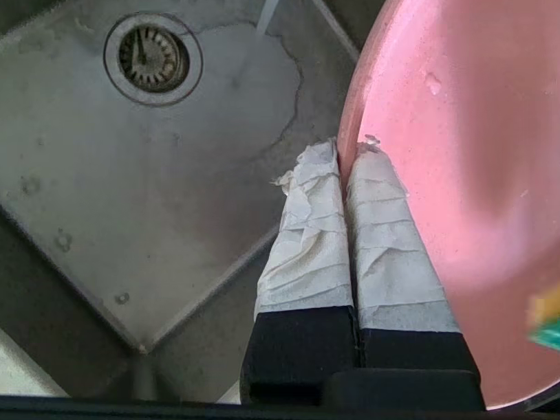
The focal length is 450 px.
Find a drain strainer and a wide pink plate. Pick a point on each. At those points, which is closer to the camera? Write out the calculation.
Drain strainer: pixel (151, 49), depth ≈ 56.1 cm
Wide pink plate: pixel (554, 87), depth ≈ 18.5 cm
Comparison: 18.5 < 56.1
Closer: wide pink plate
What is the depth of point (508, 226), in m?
0.20
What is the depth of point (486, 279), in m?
0.19
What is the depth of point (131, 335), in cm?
52.2
